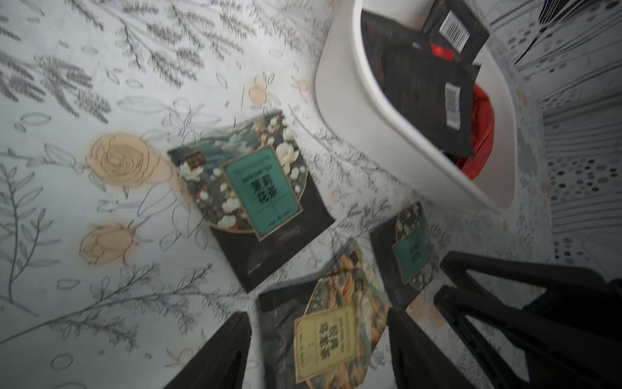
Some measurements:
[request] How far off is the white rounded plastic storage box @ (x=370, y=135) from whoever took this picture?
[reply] Approximately 6.4 in.
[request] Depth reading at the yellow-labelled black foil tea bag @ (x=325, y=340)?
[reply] About 6.1 in from the camera.
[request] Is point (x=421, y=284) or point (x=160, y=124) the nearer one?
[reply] Pretty sure it's point (x=160, y=124).
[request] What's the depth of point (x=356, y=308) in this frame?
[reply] Depth: 6.7 in.
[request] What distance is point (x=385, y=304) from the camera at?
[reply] It's 7.8 in away.
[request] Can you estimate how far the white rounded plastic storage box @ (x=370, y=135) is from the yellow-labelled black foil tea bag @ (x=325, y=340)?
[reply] Roughly 5.6 in.
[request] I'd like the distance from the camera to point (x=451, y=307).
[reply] I'd say 5.1 in.
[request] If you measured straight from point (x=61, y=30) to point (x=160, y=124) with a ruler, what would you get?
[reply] About 2.1 in.
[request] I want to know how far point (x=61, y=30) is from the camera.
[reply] Estimated at 4.2 in.
